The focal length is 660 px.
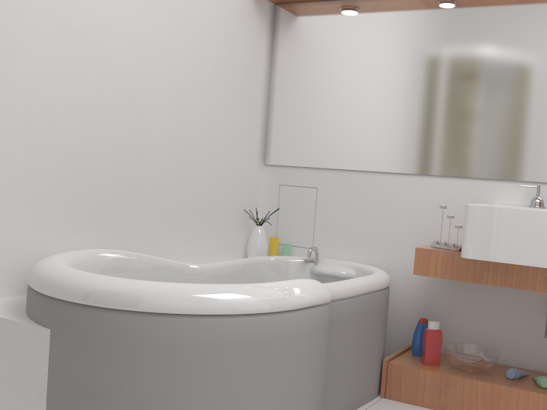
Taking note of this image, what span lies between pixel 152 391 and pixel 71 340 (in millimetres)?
277

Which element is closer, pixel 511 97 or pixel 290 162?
pixel 511 97

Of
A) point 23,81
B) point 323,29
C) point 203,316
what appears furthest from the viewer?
point 323,29

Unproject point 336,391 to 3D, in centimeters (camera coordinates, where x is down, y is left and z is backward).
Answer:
(75, -26, -262)

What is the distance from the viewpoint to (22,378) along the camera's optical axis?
6.49 feet

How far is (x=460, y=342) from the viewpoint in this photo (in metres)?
3.14

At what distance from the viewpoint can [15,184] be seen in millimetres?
2317

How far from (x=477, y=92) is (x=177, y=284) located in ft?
6.29

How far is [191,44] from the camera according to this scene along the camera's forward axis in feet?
10.1

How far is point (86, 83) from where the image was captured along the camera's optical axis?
2.56 m

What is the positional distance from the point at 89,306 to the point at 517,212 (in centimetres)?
161

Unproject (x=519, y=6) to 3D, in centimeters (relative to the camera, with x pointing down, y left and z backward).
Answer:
(-92, -114, -300)

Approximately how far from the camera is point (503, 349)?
3.03 m

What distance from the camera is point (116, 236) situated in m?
2.75

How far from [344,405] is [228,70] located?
1.72 m

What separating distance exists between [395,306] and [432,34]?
4.51 ft

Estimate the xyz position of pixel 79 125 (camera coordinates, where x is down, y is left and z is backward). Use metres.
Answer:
(-0.30, 0.73, -2.54)

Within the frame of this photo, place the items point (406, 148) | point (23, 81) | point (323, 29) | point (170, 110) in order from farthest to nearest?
point (323, 29)
point (406, 148)
point (170, 110)
point (23, 81)

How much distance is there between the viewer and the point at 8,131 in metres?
2.28

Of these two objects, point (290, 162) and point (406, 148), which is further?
point (290, 162)

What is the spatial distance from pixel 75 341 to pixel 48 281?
207 mm

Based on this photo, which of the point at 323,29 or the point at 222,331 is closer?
the point at 222,331

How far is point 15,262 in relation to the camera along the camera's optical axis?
2344mm
